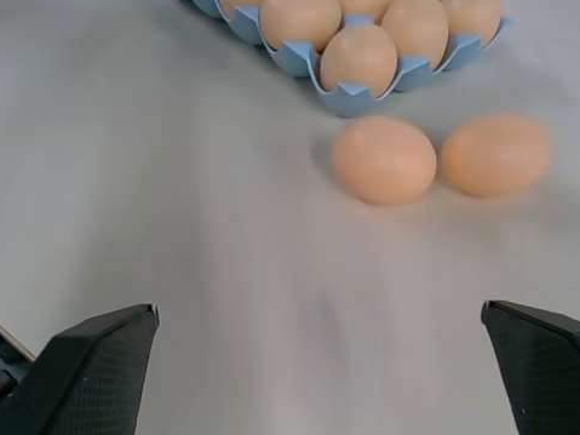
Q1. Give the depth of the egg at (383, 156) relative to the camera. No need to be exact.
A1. About 9 in.

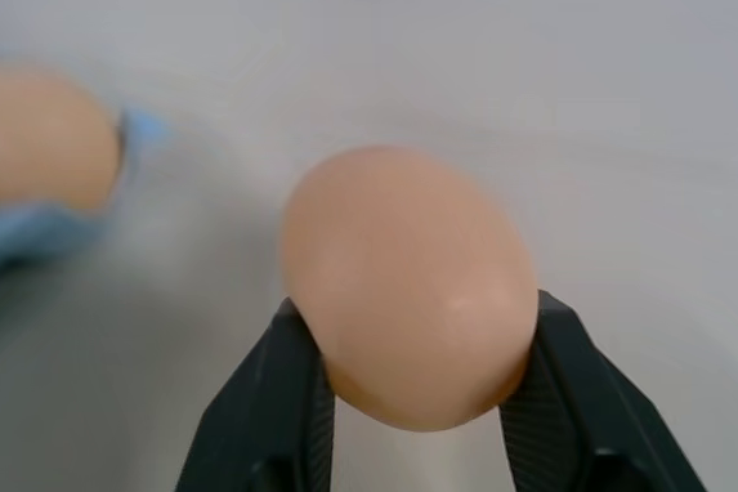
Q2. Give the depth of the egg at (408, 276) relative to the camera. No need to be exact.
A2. About 3 in.

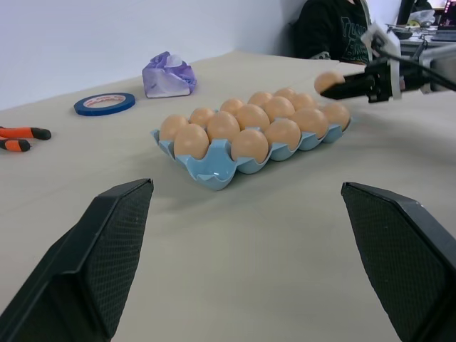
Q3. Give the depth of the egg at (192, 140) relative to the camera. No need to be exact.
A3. About 12 in.

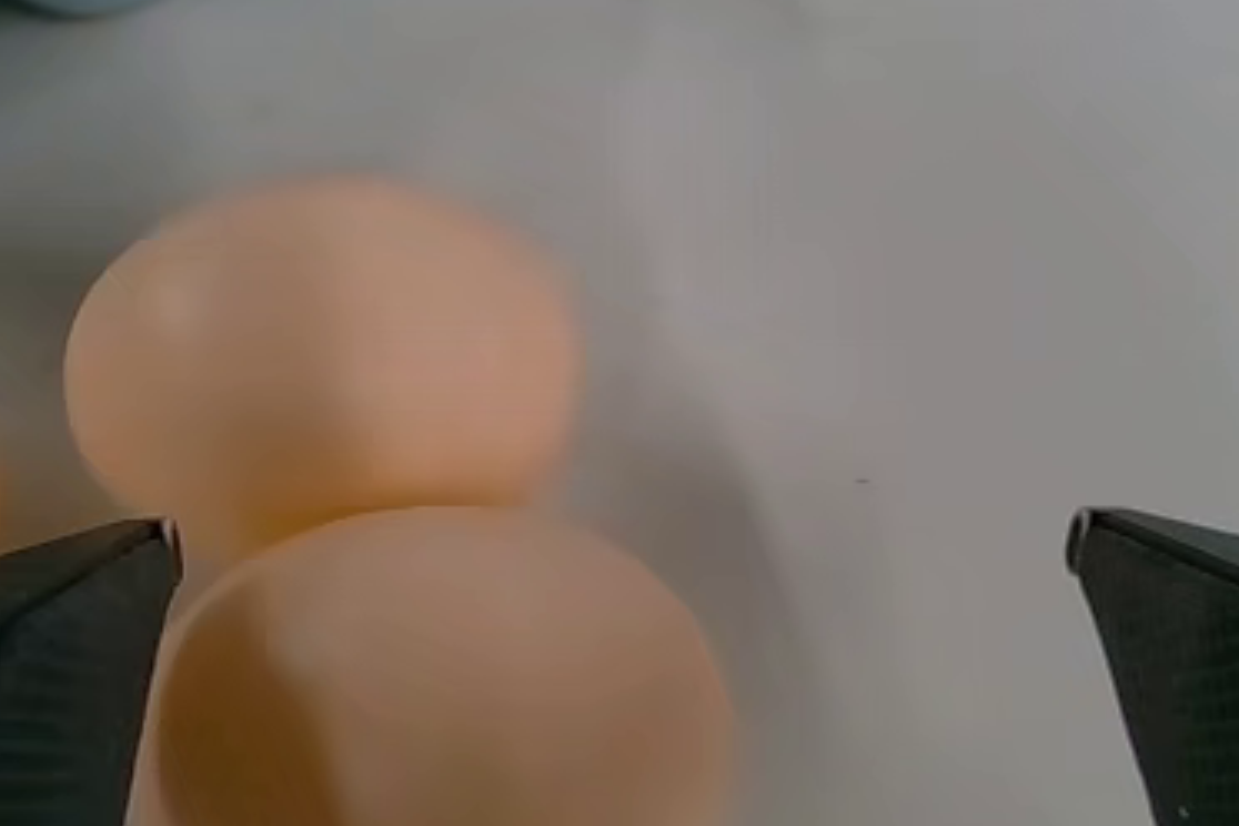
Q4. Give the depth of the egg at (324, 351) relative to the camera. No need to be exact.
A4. About 5 in.

